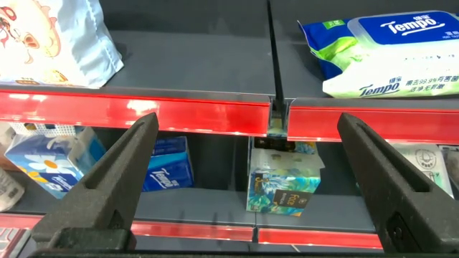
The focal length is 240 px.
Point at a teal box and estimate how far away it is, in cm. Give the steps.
Pixel: (284, 172)
Opposite edges: (248, 175), (320, 180)
Apparent size = sqrt((320 - 248)^2 + (180 - 175)^2) = 72 px
True size ≈ 13.4 cm
Distance from the camera = focal length * true size / apparent size = 240 * 13.4 / 72 = 44.7 cm
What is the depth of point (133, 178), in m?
0.094
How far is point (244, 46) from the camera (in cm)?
31.8
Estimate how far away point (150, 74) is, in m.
0.280
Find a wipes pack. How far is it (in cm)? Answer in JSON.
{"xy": [388, 54], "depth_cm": 23.3}
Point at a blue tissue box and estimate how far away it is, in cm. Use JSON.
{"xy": [169, 172], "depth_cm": 56.4}
